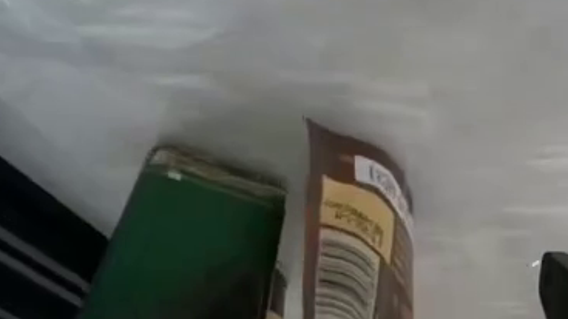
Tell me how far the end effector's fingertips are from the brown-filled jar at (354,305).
0.5 in
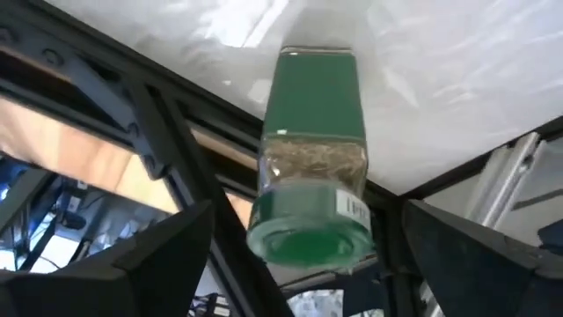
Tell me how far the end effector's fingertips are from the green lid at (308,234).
0.4 in
